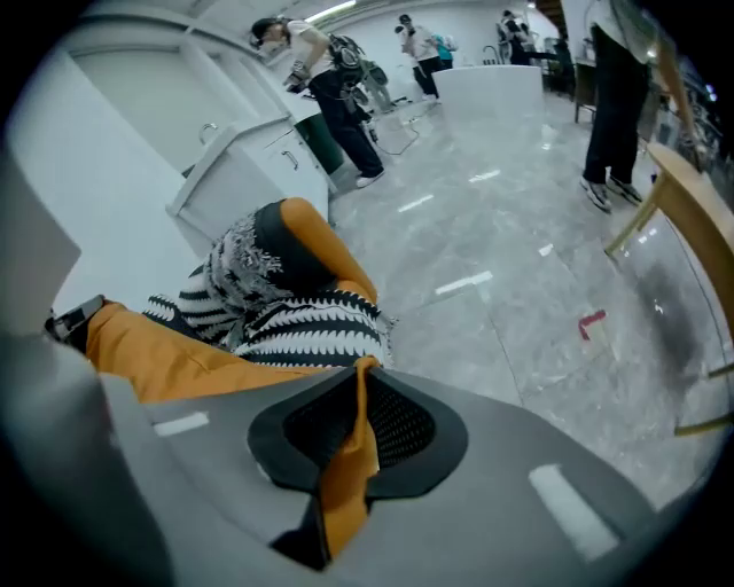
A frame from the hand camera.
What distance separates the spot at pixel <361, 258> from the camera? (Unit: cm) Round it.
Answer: 97cm
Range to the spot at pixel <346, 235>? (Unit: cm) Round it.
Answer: 114cm
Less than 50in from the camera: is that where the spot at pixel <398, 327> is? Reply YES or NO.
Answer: YES
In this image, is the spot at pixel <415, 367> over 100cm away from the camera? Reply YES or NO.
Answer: NO
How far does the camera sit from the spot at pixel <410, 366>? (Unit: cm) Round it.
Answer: 61cm
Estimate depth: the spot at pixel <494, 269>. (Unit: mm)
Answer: 616mm
